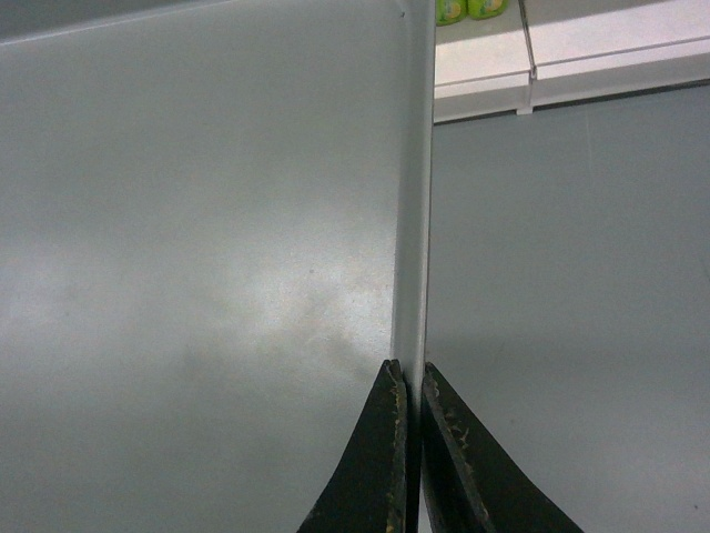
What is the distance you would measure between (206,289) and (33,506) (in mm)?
78

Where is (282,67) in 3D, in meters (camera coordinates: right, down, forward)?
(-0.026, -0.066, 0.141)

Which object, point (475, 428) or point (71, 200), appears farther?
point (71, 200)

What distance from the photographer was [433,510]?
0.268 feet

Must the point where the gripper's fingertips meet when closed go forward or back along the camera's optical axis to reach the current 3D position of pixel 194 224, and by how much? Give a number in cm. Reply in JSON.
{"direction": "forward", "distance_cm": 2.9}

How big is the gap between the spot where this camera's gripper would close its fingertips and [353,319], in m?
0.020

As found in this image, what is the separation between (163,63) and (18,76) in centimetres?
7.1

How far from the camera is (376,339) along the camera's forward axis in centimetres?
10.9

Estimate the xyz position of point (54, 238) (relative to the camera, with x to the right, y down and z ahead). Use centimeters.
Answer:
(-9.9, -1.2, 14.3)

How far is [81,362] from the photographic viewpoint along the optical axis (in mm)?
127

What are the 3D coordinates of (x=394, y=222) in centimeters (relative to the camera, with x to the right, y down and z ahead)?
(0.8, -1.4, 11.7)

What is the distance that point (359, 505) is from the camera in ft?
0.202

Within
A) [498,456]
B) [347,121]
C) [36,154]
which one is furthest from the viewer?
[36,154]

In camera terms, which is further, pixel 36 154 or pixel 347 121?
pixel 36 154

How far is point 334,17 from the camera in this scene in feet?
0.473

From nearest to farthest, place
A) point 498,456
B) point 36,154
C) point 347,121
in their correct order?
point 498,456 < point 347,121 < point 36,154

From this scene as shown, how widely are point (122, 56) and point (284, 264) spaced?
109 millimetres

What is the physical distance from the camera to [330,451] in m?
0.105

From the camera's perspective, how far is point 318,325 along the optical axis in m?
0.113

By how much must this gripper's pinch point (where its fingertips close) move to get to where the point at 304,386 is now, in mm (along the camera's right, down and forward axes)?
(-24, 4, 9)

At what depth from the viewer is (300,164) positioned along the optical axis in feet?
0.421

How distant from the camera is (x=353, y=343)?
0.110 metres

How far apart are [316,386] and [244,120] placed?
8.5 cm

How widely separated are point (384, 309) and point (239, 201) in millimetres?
54

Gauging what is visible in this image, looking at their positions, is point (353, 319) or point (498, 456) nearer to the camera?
point (498, 456)

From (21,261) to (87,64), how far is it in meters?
0.076

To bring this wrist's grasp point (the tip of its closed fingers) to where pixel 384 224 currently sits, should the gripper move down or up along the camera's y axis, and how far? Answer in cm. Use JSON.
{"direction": "up", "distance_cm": 3.6}
